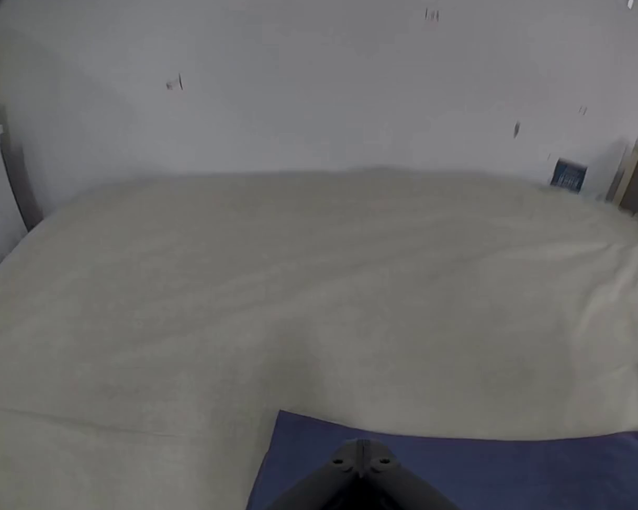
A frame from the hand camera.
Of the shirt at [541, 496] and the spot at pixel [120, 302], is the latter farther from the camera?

Yep

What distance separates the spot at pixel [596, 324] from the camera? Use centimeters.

28.2 centimeters

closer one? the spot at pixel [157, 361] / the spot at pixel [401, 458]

The spot at pixel [401, 458]

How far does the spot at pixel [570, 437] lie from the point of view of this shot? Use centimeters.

16.7 centimeters

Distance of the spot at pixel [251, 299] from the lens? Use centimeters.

33.3 centimeters

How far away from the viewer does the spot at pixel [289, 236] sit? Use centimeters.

45.6 centimeters

